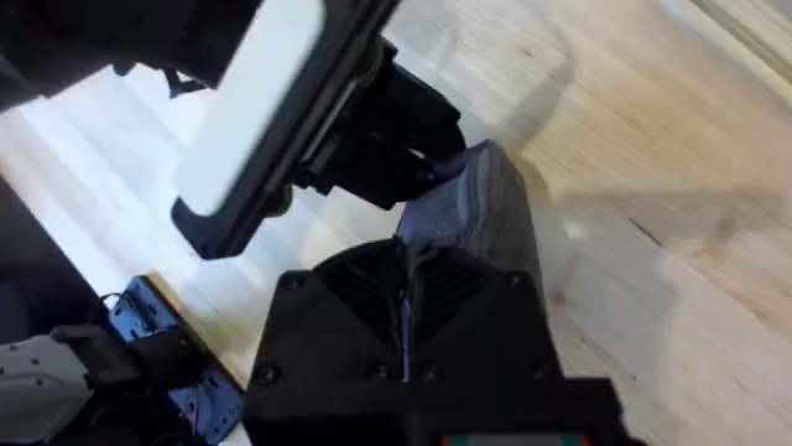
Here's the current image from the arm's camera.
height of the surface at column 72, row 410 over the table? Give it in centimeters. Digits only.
15.3

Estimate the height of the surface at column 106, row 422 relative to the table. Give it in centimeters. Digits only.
11.6

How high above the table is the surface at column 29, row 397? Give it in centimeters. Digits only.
18.3

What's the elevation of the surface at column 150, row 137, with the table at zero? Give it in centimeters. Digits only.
0.0

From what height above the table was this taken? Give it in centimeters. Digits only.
40.1

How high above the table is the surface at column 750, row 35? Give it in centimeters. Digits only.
1.5

